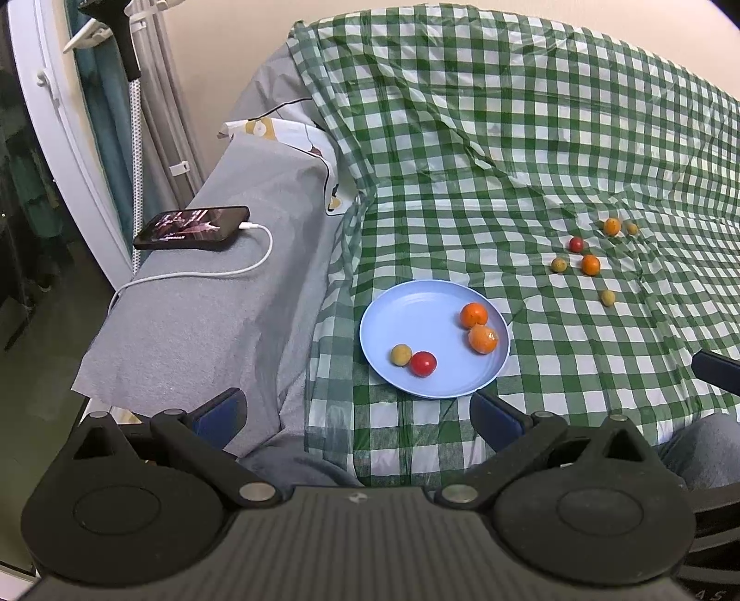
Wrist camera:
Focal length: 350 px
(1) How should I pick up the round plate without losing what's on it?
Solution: Keep it level and lift slowly
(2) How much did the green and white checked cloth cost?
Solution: I can't tell its price from the photo.
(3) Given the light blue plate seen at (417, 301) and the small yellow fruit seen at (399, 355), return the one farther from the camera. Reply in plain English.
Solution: In terms of distance to the camera, between the light blue plate seen at (417, 301) and the small yellow fruit seen at (399, 355) the larger belongs to the light blue plate.
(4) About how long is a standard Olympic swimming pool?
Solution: 50 metres
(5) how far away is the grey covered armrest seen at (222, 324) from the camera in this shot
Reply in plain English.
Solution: The grey covered armrest seen at (222, 324) lies at roughly 319 mm from the camera.
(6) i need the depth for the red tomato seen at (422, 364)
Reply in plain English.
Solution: Seen from the camera, the red tomato seen at (422, 364) lies at a depth of 402 mm.
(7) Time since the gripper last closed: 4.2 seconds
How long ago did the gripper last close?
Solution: 4.2 seconds ago
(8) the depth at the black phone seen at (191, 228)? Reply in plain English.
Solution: Along the camera's viewing axis, the black phone seen at (191, 228) is 380 mm out.
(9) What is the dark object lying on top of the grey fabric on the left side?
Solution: A phone with a white cable
